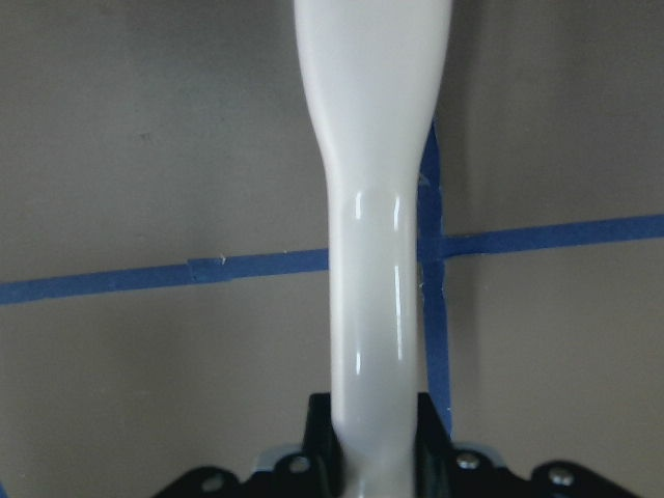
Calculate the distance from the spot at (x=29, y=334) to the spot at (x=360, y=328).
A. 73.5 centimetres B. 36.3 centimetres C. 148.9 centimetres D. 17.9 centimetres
D. 17.9 centimetres
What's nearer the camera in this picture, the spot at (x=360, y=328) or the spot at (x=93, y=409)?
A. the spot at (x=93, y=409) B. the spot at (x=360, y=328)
B. the spot at (x=360, y=328)
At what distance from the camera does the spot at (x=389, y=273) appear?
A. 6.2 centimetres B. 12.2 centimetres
B. 12.2 centimetres
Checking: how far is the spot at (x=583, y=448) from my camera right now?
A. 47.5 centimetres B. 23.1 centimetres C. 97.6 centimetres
B. 23.1 centimetres
